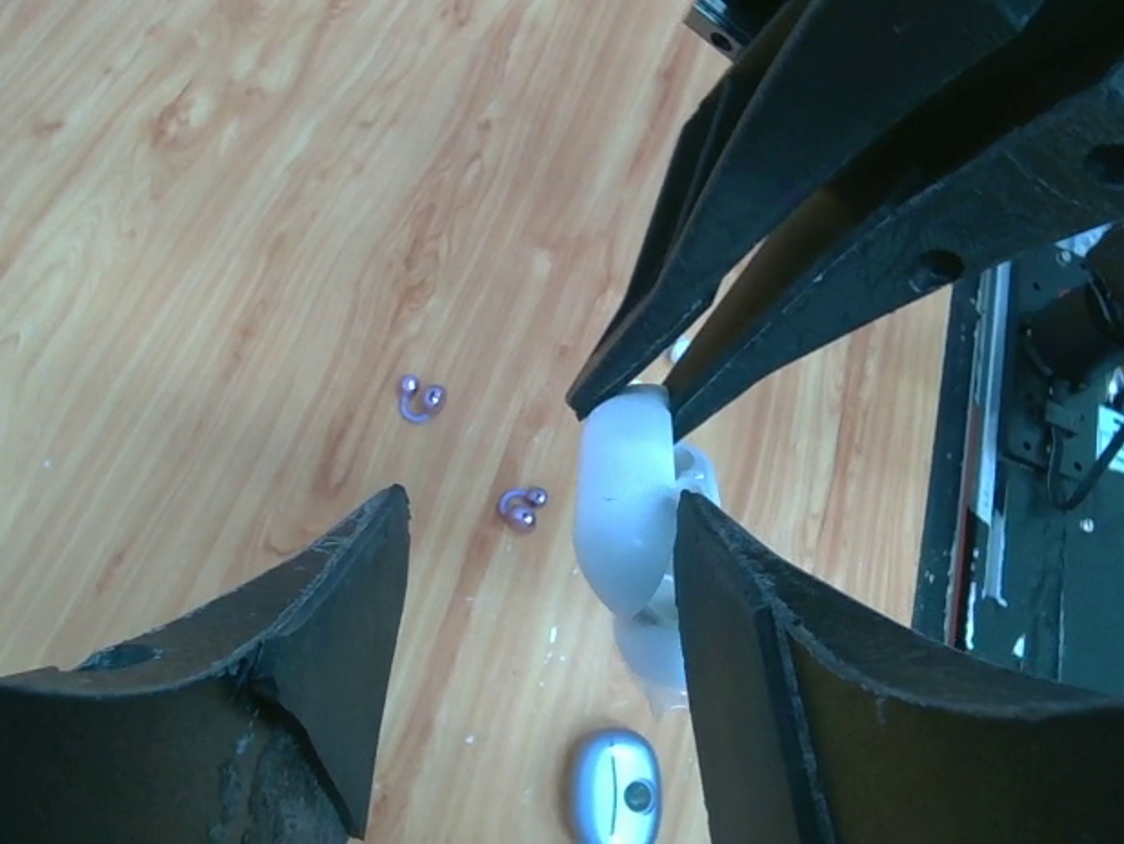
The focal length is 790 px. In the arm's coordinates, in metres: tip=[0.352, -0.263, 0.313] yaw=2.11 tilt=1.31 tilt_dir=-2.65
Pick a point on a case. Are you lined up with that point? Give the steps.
Case: pixel (624, 517)
Going straight down, the gripper lands at: (457, 670)
Offset right in the picture: about 0.015 m
Offset up in the picture: about -0.002 m
Picture right, in the arm's axes = (cos(yaw), sin(yaw)) = (cos(2.11), sin(2.11)) = (-0.513, 0.858)
Picture up, in the arm's axes = (-sin(yaw), cos(yaw)) = (-0.858, -0.513)
Move = offset right * picture right + offset up * picture up = 0.015 * (-0.513, 0.858) + (-0.002) * (-0.858, -0.513) = (-0.006, 0.014) m
New position = tip + move = (0.352, -0.263) + (-0.006, 0.014) = (0.346, -0.249) m
Distance to move = sqrt((-0.006)^2 + 0.014^2) = 0.015 m
Lined up (within 0.02 m)? 0.015 < 0.02, so yes
